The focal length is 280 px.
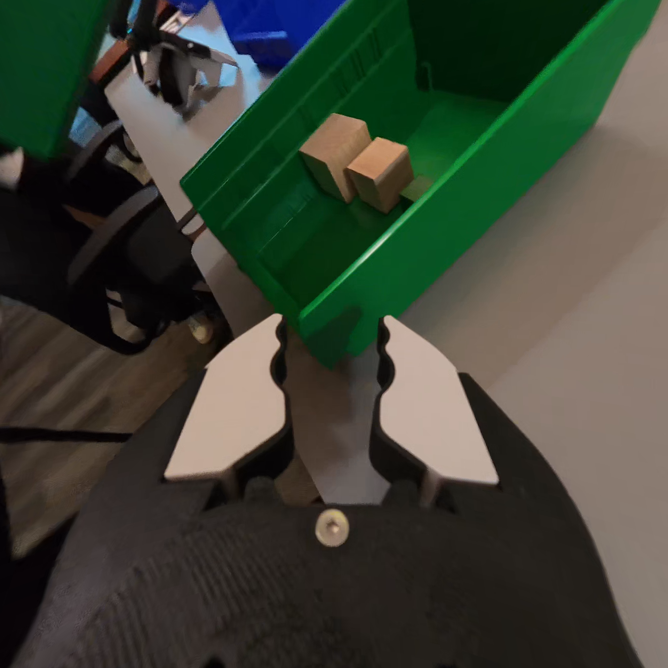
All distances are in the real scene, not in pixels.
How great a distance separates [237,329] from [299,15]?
469 mm

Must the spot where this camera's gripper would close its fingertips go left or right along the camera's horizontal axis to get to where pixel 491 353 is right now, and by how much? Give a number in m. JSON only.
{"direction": "right", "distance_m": 0.109}

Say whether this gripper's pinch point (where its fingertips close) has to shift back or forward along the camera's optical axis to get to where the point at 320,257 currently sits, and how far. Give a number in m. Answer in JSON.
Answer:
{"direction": "forward", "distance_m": 0.141}

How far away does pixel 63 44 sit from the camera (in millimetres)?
134

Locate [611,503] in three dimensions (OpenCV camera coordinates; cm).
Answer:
(14.3, 8.8, 14.5)

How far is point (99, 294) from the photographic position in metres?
0.706

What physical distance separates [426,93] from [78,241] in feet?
2.953

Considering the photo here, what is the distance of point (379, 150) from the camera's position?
24.5cm

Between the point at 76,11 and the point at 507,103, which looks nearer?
the point at 76,11

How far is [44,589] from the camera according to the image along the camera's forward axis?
0.685 ft

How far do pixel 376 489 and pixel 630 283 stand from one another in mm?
209

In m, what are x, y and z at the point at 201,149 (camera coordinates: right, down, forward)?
(-0.241, -0.337, 0.511)

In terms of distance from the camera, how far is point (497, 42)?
231mm

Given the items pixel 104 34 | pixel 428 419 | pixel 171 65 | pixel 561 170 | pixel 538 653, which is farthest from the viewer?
pixel 171 65

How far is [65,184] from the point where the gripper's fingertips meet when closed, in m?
1.118

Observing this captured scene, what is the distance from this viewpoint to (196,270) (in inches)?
25.92

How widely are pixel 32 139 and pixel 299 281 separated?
0.631 ft

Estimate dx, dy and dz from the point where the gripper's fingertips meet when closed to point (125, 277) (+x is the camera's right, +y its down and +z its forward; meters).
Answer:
(-0.418, -0.107, 0.416)

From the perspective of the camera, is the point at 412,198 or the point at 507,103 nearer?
the point at 412,198

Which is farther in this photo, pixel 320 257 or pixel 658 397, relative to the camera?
pixel 320 257

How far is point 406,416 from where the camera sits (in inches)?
3.05

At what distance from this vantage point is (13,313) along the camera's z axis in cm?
252.3

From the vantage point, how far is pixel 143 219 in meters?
0.512

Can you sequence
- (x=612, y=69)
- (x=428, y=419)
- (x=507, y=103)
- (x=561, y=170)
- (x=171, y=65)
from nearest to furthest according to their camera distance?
(x=428, y=419)
(x=612, y=69)
(x=561, y=170)
(x=507, y=103)
(x=171, y=65)

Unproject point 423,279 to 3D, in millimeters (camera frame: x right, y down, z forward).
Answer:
(65, -39, 204)

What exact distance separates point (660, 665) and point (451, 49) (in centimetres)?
43.4

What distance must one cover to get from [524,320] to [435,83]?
11.04 inches
